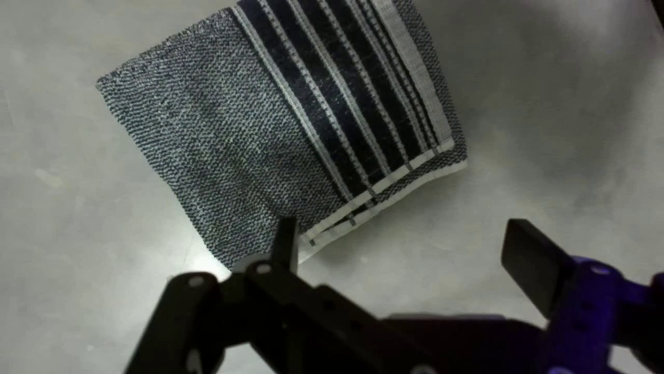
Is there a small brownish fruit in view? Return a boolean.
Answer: False
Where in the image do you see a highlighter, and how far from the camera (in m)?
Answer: Highlighter not found.
i need the depth for the towel at column 233, row 130
[m] No need to be exact.
Answer: 0.29
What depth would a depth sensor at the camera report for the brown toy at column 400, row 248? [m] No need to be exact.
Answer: Can't see any brown toy.
